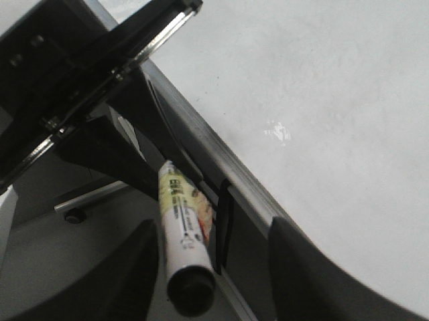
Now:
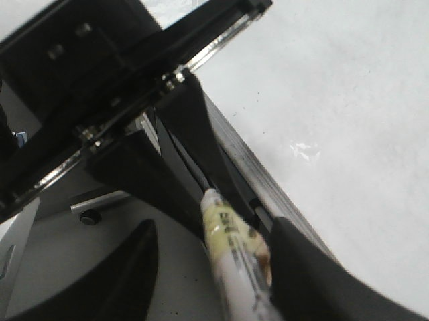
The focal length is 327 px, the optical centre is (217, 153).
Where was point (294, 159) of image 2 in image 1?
[252, 135]
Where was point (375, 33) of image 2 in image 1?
[315, 14]
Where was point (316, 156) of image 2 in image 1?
[270, 130]
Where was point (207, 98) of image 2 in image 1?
[170, 86]
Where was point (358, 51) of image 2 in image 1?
[301, 32]
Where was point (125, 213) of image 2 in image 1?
[110, 209]
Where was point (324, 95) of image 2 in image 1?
[274, 75]
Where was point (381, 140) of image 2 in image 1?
[323, 111]
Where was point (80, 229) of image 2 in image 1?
[66, 228]
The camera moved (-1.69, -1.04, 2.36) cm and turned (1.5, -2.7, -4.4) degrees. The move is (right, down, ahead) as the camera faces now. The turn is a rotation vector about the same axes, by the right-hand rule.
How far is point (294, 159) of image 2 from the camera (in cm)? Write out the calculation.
Same point in image 1: (252, 135)
Lens distortion: small
Corrected for the turn = (252, 135) rotated by (-1.5, 2.7, 4.4) degrees = (269, 147)
Disparity in x = 269 - 294 = -25 px
Pixels from centre = 269 - 217 = 52 px
Depth = (focal length * move right - pixels from centre * move ahead) / disparity = (327 * (-1.69) - 52 * 2.36) / (-25) = (-552.63 - 122.72) / (-25) = -675.35 / (-25) = 27.0 cm
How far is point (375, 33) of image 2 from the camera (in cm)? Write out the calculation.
Same point in image 1: (315, 14)
Lens distortion: small
Corrected for the turn = (315, 14) rotated by (-1.5, 2.7, 4.4) degrees = (341, 30)
Disparity in x = 341 - 375 = -34 px
Pixels from centre = 341 - 217 = 124 px
Depth = (focal length * move right - pixels from centre * move ahead) / disparity = (327 * (-1.69) - 124 * 2.36) / (-34) = (-552.63 - 292.64) / (-34) = -845.27 / (-34) = 24.9 cm
